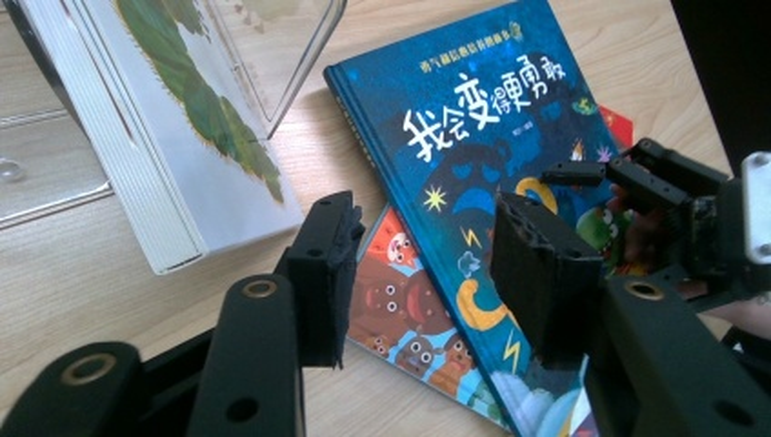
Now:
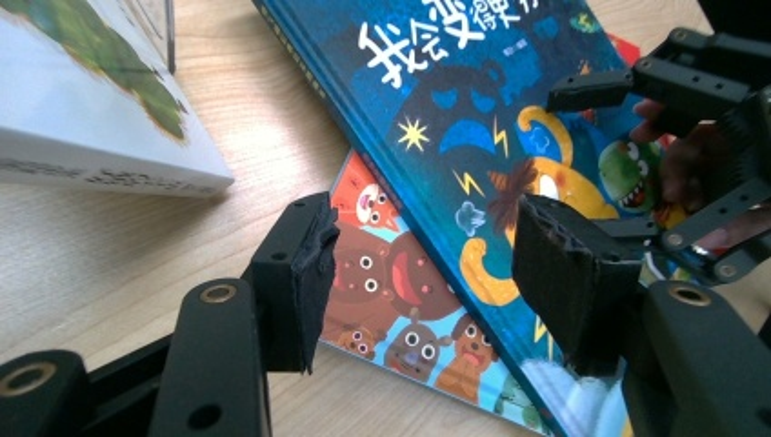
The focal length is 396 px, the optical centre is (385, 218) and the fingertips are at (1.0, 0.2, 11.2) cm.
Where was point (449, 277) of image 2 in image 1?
[447, 305]
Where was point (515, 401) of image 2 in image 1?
[484, 399]
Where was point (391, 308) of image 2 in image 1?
[404, 324]
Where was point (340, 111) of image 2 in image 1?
[385, 179]
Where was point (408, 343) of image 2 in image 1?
[412, 349]
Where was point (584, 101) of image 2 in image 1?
[569, 181]
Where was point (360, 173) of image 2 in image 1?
[394, 225]
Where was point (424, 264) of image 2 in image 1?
[431, 295]
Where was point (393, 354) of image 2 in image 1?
[401, 356]
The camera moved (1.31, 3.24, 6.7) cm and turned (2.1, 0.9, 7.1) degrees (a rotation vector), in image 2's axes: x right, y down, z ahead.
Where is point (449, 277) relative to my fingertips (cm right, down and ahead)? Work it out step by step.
Same point in image 1: (447, 305)
Lens distortion: small
Corrected for the turn = (447, 305) rotated by (-2.1, -0.9, -7.1) degrees = (452, 312)
Parallax in y = 312 − 277 = 35 px
Pixels from centre = 312 − 218 = 94 px
Depth = (focal length × move down − pixels from centre × move ahead) ÷ parallax = (396 × 3.24 − 94 × 6.7) ÷ 35 = (1283.04 − 629.8) ÷ 35 = 653.24 ÷ 35 = 18.7 cm
Right of the camera = (x − centre x) × depth ÷ focal length = (449 − 385) × 18.7 ÷ 396 = 3.0 cm
Down from the camera = (y − centre y) × depth ÷ focal length = (277 − 218) × 18.7 ÷ 396 = 2.8 cm
From the fingertips = (right, down, depth) − fingertips = (3.0, 2.8, 18.7) − (1.0, 0.2, 11.2) = (2.0, 2.6, 7.5) cm
Between the fingers? no
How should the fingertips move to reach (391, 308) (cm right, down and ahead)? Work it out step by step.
Same point in image 1: (404, 324)
Lens distortion: small
Corrected for the turn = (404, 324) rotated by (-2.1, -0.9, -7.1) degrees = (412, 337)
Parallax in y = 337 − 308 = 29 px
Pixels from centre = 337 − 218 = 119 px
Depth = (focal length × move down − pixels from centre × move ahead) ÷ parallax = (396 × 3.24 − 119 × 6.7) ÷ 29 = (1283.04 − 797.3) ÷ 29 = 485.74 ÷ 29 = 16.7 cm
Right of the camera = (x − centre x) × depth ÷ focal length = (391 − 385) × 16.7 ÷ 396 = 0.3 cm
Down from the camera = (y − centre y) × depth ÷ focal length = (308 − 218) × 16.7 ÷ 396 = 3.8 cm
From the fingertips = (right, down, depth) − fingertips = (0.3, 3.8, 16.7) − (1.0, 0.2, 11.2) = (-0.7, 3.6, 5.5) cm
Between the fingers? no
